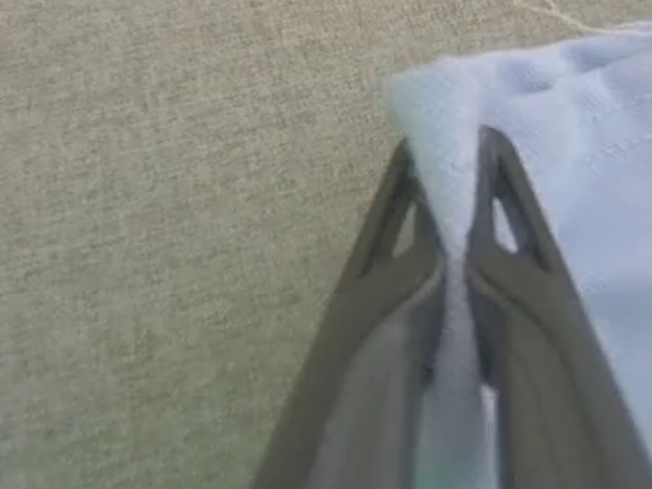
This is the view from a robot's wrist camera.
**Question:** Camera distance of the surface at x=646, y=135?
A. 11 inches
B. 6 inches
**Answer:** B

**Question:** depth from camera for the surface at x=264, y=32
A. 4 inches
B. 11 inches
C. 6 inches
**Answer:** C

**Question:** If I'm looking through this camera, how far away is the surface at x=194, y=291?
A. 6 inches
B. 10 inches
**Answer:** A

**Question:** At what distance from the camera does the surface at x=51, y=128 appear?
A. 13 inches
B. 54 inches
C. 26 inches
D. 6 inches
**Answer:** D

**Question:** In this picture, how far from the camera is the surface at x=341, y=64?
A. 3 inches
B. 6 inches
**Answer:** B

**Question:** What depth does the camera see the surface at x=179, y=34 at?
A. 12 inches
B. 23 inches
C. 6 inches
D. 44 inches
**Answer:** C

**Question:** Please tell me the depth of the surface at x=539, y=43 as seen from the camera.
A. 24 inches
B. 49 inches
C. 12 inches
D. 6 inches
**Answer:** D

